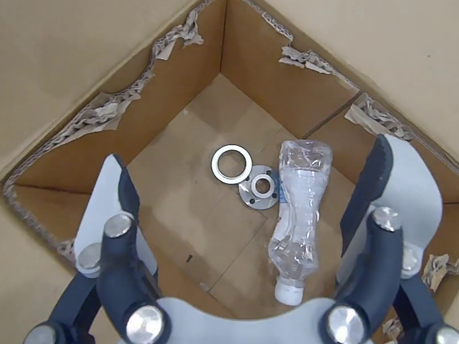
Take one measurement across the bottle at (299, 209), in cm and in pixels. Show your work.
True span ≈ 18.0 cm
Edges: (288, 304), (308, 140)
Span in the image = √((308 - 288)² + (304 - 140)²) = 165 px
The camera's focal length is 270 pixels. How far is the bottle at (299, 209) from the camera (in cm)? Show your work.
Depth = focal length · true span / span in the image = 270 · 18.0 / 165 = 29.5 cm
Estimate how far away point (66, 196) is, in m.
0.239
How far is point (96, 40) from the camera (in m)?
0.185
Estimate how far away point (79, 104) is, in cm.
19.1
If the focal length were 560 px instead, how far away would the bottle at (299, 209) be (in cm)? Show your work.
Depth = focal length · true span / span in the image = 560 · 18.0 / 165 = 61.1 cm
